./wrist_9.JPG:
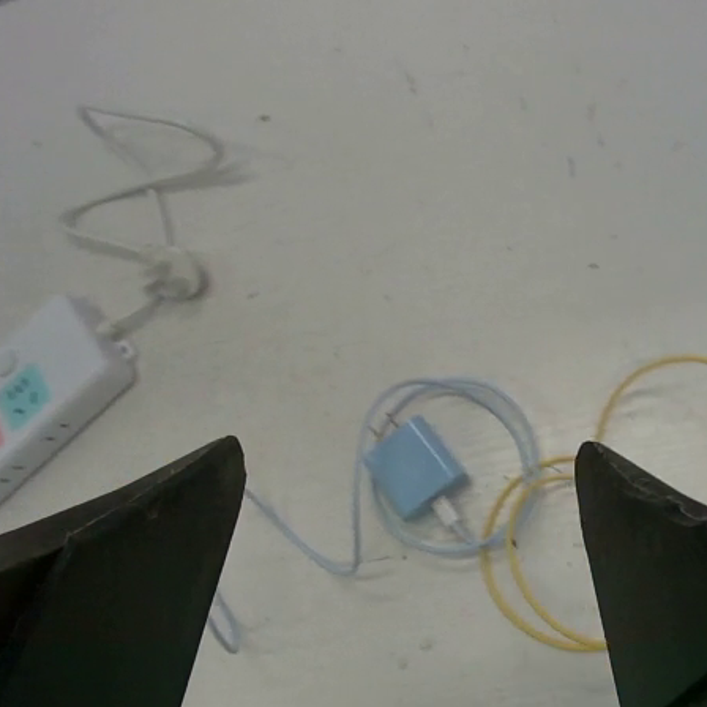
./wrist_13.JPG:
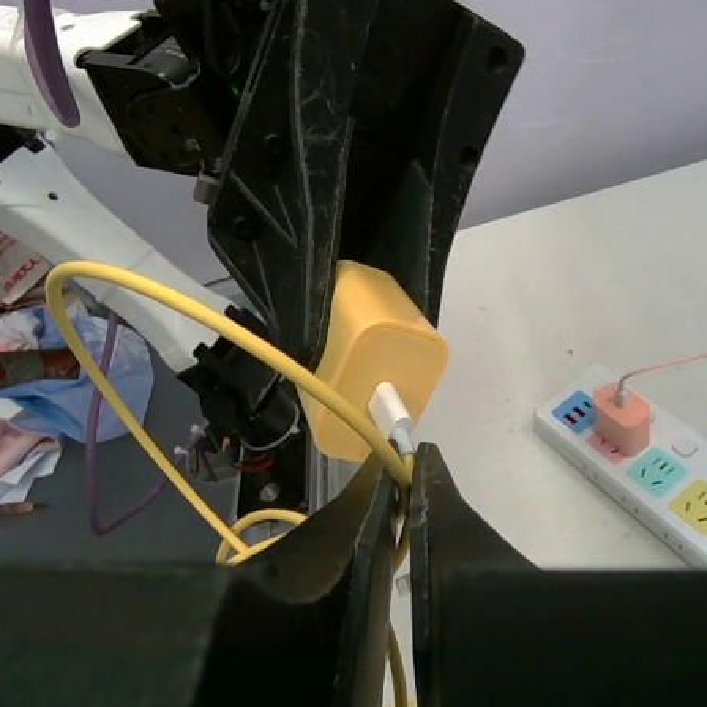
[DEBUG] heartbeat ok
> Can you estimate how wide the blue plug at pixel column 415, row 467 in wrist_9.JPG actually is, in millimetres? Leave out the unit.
45
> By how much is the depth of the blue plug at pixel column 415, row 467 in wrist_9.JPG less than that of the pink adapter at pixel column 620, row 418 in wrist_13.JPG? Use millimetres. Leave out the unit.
127
